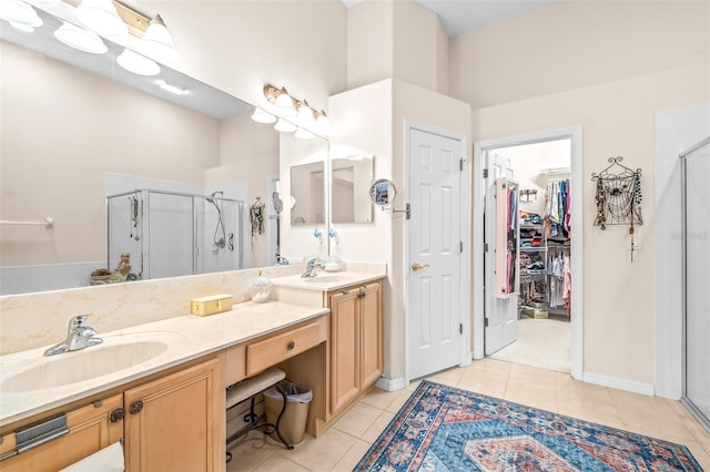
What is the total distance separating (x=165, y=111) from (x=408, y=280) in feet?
6.51

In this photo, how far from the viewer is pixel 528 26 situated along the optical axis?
119 inches

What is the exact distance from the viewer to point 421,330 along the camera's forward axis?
8.64ft

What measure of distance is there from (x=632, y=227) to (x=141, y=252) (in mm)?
3349

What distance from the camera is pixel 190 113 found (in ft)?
5.80

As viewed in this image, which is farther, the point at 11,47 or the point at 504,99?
the point at 504,99

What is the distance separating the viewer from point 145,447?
102 cm

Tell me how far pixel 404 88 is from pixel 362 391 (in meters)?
2.35

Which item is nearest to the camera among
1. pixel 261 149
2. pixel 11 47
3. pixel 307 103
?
pixel 11 47

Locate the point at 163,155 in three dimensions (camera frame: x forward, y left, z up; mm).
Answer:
(1631, 1003, 421)

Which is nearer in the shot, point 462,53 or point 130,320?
point 130,320

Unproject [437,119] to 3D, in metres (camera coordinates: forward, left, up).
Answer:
(2.72, -0.72, 1.02)

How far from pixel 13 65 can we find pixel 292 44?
1.72 meters

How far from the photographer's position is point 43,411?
813 mm

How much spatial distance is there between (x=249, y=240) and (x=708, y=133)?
3.33 metres

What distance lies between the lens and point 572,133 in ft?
8.71

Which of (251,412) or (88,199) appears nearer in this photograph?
(88,199)

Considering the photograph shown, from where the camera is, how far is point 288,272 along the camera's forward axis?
2.43 metres

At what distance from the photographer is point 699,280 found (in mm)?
2125

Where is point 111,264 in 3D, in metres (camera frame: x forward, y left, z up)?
(1.42, 1.11, -0.13)

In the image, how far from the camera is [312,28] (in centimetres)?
261

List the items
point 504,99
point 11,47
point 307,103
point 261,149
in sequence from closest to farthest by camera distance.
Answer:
point 11,47
point 261,149
point 307,103
point 504,99

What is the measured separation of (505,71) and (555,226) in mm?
2532
